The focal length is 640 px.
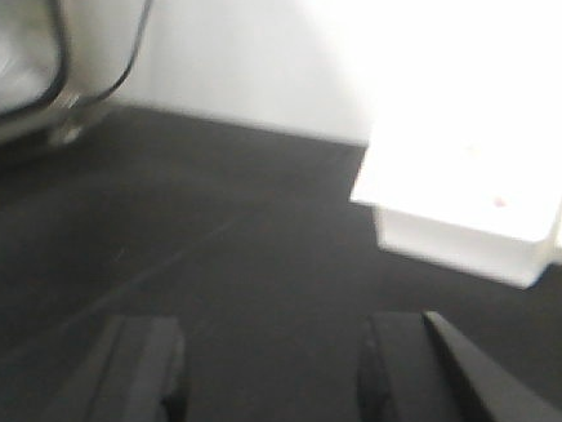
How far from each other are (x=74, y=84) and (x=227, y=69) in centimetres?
21.7

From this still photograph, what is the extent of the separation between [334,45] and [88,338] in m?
0.457

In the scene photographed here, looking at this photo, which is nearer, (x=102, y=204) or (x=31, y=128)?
(x=102, y=204)

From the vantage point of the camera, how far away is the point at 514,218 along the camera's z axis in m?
0.447

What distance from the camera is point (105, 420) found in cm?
8.5

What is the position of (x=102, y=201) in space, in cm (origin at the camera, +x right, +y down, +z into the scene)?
(-19.6, -1.0, 69.7)

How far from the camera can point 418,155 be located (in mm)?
546

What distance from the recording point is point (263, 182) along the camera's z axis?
0.709m

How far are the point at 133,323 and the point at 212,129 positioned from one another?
2.611 feet

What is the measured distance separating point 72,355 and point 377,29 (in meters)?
0.475

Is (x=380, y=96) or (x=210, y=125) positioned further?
(x=210, y=125)

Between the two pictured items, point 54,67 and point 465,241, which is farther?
point 54,67

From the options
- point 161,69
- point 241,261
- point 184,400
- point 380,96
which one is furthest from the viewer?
point 161,69

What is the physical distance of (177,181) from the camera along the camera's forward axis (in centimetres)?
73.4

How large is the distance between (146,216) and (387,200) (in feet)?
0.887

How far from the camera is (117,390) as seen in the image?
0.301ft

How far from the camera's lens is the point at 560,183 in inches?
17.30

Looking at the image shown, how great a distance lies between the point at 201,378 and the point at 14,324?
0.574 ft

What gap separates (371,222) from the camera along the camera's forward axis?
600 millimetres

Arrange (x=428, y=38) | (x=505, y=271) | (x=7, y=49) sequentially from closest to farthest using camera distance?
(x=505, y=271) → (x=428, y=38) → (x=7, y=49)

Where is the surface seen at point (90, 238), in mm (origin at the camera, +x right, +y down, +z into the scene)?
(-186, 27, 623)

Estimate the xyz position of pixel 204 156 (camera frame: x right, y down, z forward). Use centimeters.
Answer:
(-9.6, -6.8, 79.4)

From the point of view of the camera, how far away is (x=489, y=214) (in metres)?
0.460
